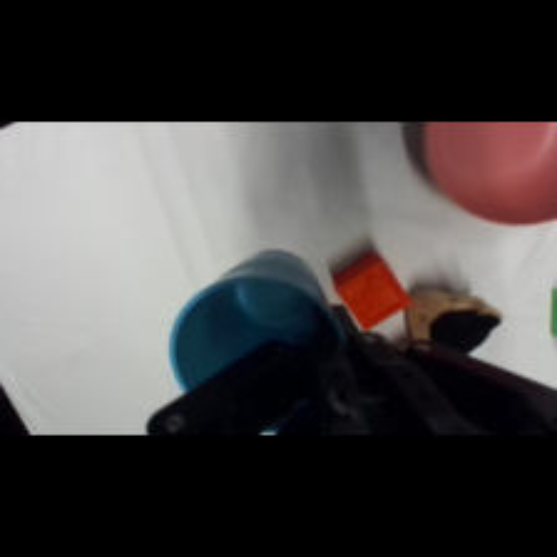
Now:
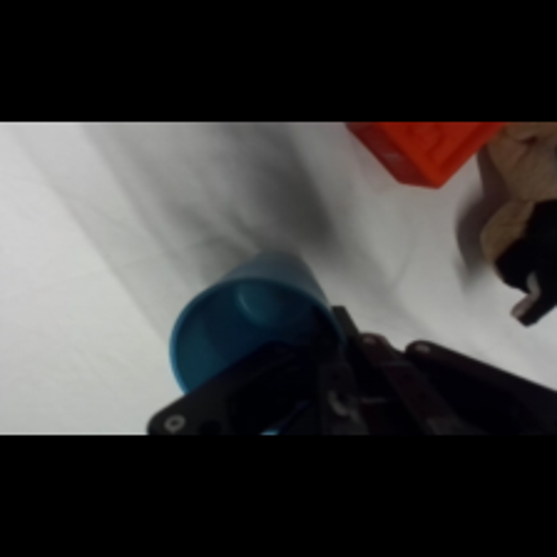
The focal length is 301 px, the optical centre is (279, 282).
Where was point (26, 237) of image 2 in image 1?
[140, 292]
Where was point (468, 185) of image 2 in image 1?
[395, 322]
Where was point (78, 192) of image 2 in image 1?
[177, 277]
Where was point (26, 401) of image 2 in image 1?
[103, 384]
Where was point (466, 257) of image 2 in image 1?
hidden
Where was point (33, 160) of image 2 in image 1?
[159, 256]
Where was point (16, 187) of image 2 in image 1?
[144, 267]
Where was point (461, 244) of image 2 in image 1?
hidden
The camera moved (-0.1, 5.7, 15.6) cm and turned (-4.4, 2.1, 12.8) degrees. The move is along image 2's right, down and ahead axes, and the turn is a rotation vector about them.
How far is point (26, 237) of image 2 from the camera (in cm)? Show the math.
Same point in image 1: (140, 292)
Lens distortion: small
Corrected for the turn = (140, 292) rotated by (4.4, -2.1, -12.8) degrees = (130, 301)
Parallax in x = 130 − 26 = 104 px
Pixels from centre = 130 − 279 = -149 px
Depth = (focal length × move right − pixels from centre × move ahead) ÷ parallax = (301 × (-0.1) − (-149) × 15.6) ÷ 104 = (-30.1 − (-2324.4)) ÷ 104 = 2294.3 ÷ 104 = 22.1 cm
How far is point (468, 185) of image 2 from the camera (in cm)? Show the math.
Same point in image 1: (395, 322)
Lens distortion: small
Corrected for the turn = (395, 322) rotated by (4.4, -2.1, -12.8) degrees = (385, 274)
Parallax in y = 274 − 185 = 89 px
Pixels from centre = 274 − 282 = -8 px
Depth = (focal length × move down − pixels from centre × move ahead) ÷ parallax = (301 × 5.7 − (-8) × 15.6) ÷ 89 = (1715.7 − (-124.8)) ÷ 89 = 1840.5 ÷ 89 = 20.7 cm
